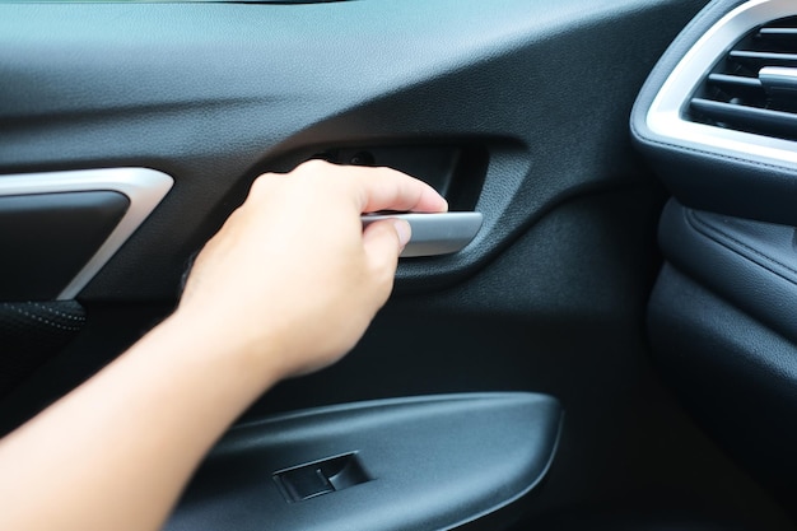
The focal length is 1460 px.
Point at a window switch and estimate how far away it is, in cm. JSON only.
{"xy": [304, 483], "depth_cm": 96.3}
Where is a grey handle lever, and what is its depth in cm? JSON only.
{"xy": [434, 231], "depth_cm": 93.3}
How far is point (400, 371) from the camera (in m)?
1.001
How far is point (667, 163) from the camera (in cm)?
92.1
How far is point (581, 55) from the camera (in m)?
0.953
